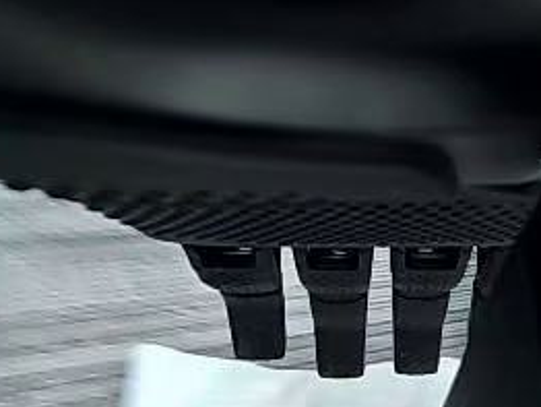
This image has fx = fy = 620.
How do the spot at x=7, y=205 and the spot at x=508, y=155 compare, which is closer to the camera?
spot at x=508, y=155
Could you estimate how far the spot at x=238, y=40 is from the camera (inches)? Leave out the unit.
2
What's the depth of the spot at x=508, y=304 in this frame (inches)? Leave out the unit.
3
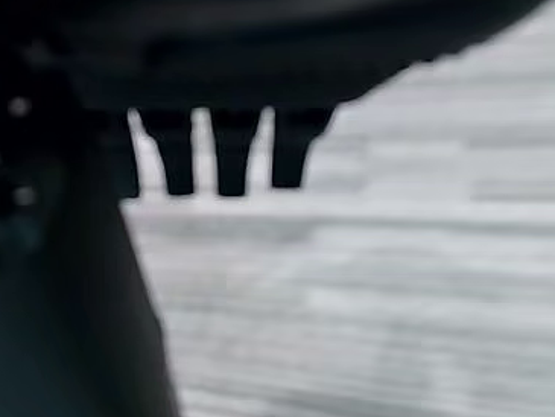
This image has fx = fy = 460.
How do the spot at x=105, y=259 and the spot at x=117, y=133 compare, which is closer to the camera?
spot at x=105, y=259
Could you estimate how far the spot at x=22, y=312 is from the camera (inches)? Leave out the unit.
2
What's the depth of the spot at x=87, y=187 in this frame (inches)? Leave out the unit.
2
